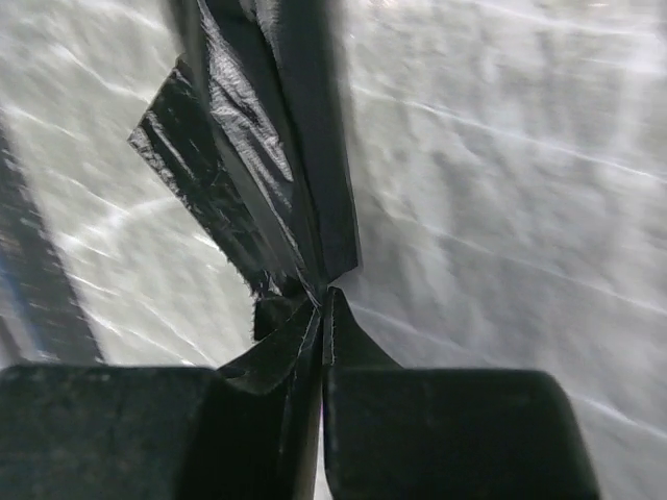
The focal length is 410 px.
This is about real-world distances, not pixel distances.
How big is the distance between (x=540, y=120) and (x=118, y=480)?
0.118 metres

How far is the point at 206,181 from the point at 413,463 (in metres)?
0.145

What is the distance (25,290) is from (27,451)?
0.283 m

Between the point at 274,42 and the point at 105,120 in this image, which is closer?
the point at 274,42

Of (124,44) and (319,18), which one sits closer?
(319,18)

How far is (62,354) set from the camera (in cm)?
26.6

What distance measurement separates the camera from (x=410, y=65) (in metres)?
0.117

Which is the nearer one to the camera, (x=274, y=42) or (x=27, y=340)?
(x=274, y=42)

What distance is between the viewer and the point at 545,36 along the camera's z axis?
0.334 feet

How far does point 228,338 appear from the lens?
19.5 centimetres

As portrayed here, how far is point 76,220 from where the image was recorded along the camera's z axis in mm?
206

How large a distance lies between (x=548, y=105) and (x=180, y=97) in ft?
0.393

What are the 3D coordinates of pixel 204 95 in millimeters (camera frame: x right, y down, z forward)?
(-46, -51, 136)

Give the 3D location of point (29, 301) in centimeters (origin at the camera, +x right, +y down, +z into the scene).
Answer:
(-19.7, 3.4, 25.6)

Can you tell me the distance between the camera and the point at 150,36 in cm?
14.7

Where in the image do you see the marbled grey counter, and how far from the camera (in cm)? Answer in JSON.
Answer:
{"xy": [500, 188], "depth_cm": 12.0}

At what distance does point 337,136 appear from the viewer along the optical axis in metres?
0.132

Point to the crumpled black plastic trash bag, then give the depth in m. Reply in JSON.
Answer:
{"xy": [266, 178], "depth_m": 0.137}

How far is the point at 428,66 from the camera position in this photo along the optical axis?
4.52 inches
